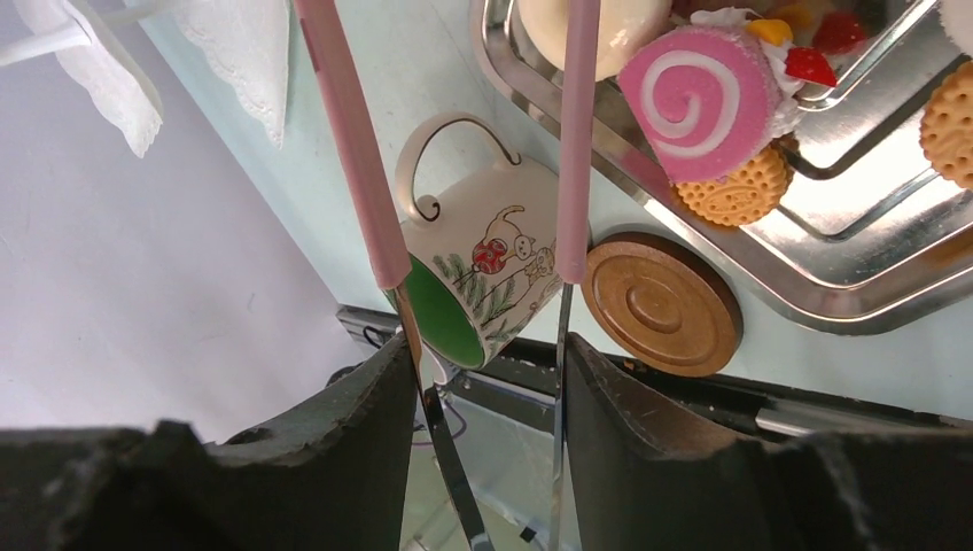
Prompt: Need the left-right offset of the grey rectangular metal tray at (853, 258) wrt the fingertips.
Response: 163 mm right

Prompt: Along the approach vector, what's the offset from the TCP to the grey rectangular metal tray?
Response: about 64 mm

